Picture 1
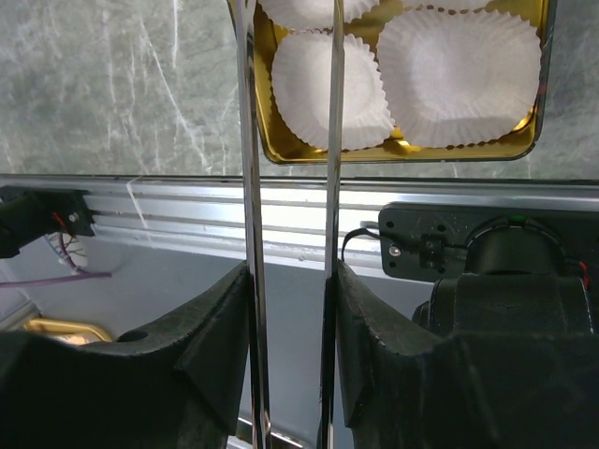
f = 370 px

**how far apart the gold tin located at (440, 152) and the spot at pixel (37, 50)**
About 42.8 cm apart.

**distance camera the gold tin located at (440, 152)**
I'd say 22.8 cm.

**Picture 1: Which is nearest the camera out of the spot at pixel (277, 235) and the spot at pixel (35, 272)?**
Pretty sure it's the spot at pixel (277, 235).

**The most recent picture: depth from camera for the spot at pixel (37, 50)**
About 39.0 cm from the camera.

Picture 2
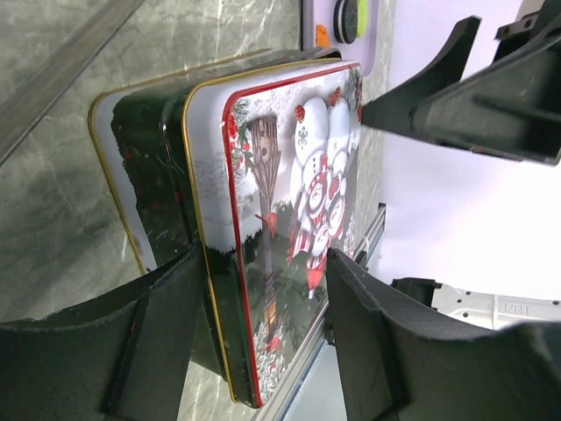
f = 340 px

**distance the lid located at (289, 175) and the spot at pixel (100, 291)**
Around 10.8 cm, point to point.

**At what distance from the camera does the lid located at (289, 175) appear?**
Roughly 16.7 cm.

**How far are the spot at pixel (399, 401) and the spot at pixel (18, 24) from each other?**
I get 16.2 cm.

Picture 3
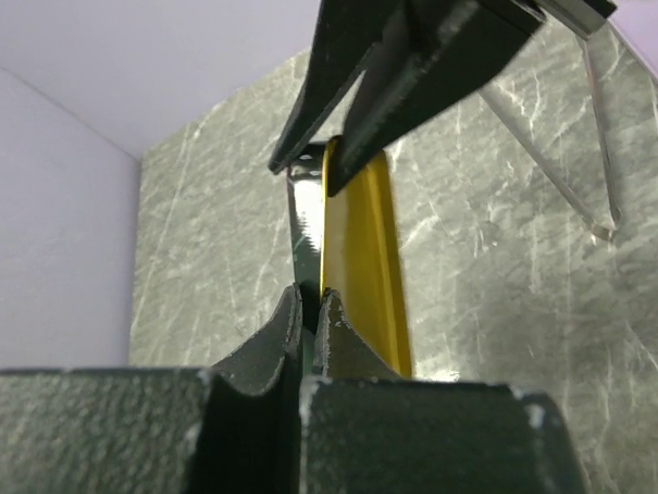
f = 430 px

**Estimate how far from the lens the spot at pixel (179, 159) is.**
Its depth is about 74.1 cm.

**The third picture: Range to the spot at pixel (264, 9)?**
Depth: 63.2 cm.

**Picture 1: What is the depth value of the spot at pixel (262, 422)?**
I'd say 11.8 cm.

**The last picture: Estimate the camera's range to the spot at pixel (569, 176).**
Roughly 40.4 cm from the viewpoint.

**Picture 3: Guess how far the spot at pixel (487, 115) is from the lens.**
47.5 cm from the camera.

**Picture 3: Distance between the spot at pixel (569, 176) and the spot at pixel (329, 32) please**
approx 37.1 cm

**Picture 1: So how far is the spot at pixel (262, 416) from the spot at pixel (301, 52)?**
Close to 22.8 cm.

